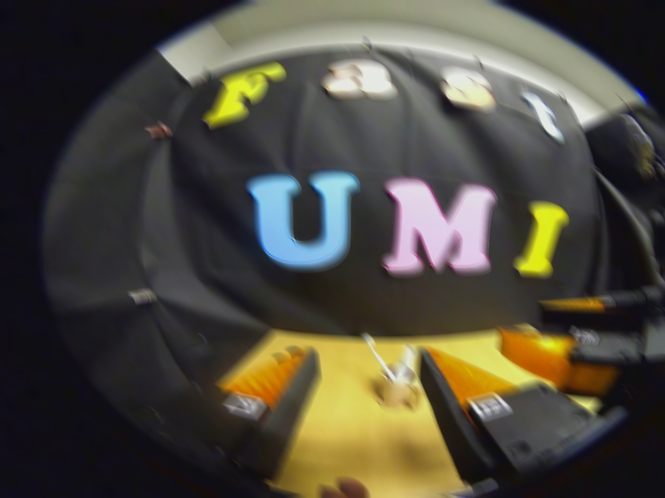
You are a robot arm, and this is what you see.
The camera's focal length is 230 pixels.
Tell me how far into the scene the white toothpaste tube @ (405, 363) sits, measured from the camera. The camera is 42.8cm from the white toothpaste tube @ (405, 363).
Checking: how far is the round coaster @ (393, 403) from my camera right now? I'd estimate 40.8cm.
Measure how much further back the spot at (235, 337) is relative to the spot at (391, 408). It's 35.9cm deeper.
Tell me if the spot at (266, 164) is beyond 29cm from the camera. yes
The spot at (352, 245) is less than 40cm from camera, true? no
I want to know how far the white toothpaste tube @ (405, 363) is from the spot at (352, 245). About 39.8cm.
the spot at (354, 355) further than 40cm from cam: yes
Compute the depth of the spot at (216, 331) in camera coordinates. It's about 71.4cm away.
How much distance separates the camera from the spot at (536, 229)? 53.2cm, roughly.
